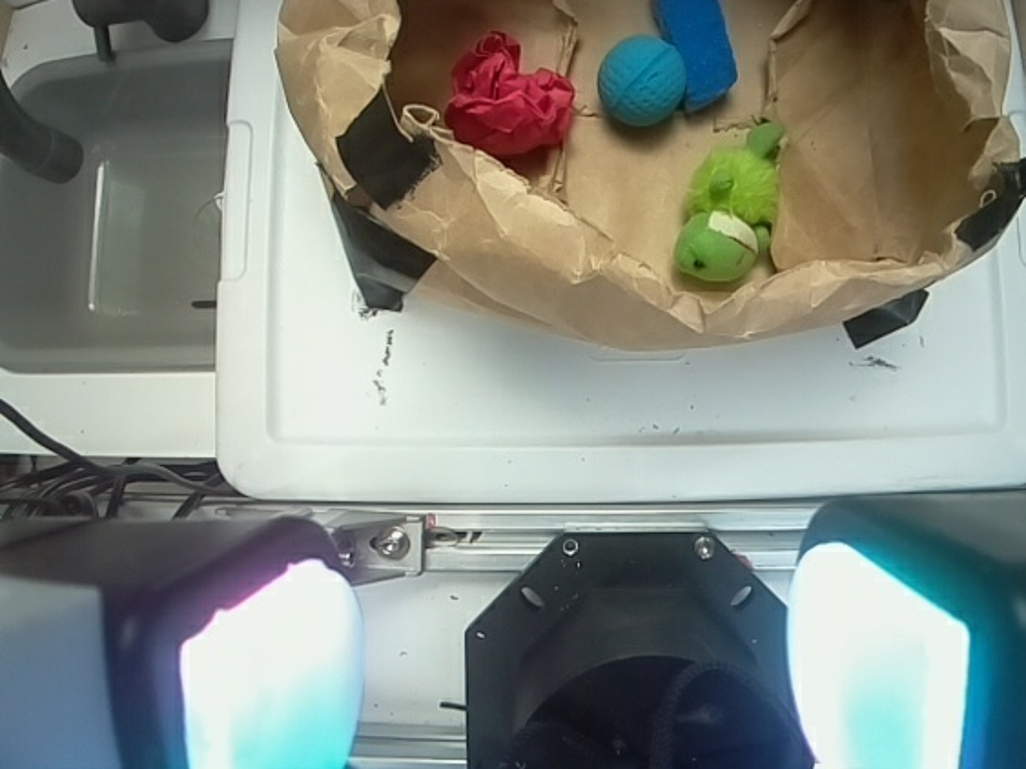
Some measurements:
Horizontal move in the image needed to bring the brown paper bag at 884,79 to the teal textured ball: left.
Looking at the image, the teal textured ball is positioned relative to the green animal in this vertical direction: up.
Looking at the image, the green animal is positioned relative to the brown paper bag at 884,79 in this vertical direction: down.
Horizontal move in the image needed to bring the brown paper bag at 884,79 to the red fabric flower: left.
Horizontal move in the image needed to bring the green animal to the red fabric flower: left.
